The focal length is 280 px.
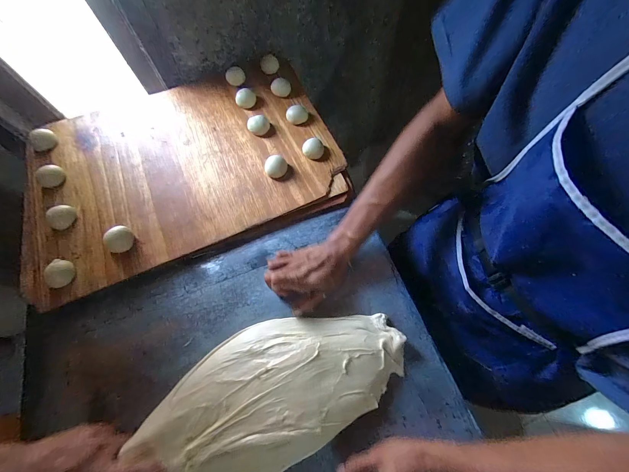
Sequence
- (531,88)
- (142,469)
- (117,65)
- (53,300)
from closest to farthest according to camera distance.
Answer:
(531,88) → (142,469) → (53,300) → (117,65)

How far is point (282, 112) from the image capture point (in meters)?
0.603

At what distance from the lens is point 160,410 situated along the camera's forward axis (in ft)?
1.291

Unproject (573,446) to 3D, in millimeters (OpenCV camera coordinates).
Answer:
(275, 224, 293)

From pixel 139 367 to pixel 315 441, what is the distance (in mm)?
302

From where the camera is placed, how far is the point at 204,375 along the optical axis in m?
0.408

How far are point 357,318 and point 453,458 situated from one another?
20.0 centimetres

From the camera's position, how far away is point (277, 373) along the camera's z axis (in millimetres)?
389

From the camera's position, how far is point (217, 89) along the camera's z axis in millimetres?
661

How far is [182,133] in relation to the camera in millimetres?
596

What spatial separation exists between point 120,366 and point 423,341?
19.36 inches

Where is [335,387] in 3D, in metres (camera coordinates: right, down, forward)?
(0.030, 0.211, 0.383)

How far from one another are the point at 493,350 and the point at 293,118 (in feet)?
1.851

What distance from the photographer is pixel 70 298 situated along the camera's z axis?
46.3 centimetres

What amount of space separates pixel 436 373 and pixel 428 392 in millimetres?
29

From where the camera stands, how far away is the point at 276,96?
0.619 meters

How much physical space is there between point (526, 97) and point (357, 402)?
40.5 cm

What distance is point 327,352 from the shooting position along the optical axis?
0.401m

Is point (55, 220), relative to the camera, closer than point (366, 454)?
No

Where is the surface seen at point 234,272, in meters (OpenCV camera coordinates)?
(-0.143, 0.065, 0.492)

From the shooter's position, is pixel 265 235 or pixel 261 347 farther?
pixel 265 235

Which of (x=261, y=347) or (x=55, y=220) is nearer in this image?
(x=261, y=347)

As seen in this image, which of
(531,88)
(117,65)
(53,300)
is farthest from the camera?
(117,65)
